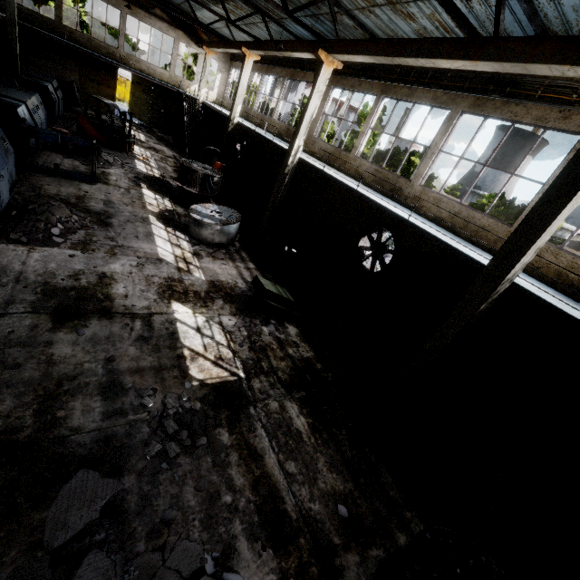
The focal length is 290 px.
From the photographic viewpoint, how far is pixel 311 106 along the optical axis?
12.0m

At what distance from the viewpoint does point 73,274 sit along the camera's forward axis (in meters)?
7.32

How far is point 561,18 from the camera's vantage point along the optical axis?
7.01 m

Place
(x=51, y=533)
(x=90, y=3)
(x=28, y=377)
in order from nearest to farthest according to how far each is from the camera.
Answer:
(x=51, y=533)
(x=28, y=377)
(x=90, y=3)

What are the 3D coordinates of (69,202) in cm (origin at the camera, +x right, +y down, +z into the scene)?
(-777, -308, 1021)

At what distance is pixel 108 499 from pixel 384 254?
1177 centimetres

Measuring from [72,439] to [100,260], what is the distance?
531 cm

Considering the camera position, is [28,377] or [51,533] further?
[28,377]

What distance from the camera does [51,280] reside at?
22.5 feet

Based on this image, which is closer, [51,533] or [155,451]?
[51,533]

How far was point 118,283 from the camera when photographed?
766cm

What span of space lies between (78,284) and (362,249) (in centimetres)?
1053

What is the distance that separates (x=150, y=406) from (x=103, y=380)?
1.01 m

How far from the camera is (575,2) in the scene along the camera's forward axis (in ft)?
21.0

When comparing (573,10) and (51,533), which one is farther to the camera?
(573,10)

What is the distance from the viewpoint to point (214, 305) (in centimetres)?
840

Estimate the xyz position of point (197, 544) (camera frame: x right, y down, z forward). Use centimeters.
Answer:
(-125, 342, 390)

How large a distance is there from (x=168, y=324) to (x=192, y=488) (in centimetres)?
374

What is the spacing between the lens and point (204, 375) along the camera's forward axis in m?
6.23

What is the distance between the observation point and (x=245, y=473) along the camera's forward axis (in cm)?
488

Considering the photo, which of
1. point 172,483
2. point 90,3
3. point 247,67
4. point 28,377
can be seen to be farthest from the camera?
point 90,3

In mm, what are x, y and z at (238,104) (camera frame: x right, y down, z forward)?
(-3316, -12002, 18781)

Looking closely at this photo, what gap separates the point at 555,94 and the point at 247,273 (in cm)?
1032
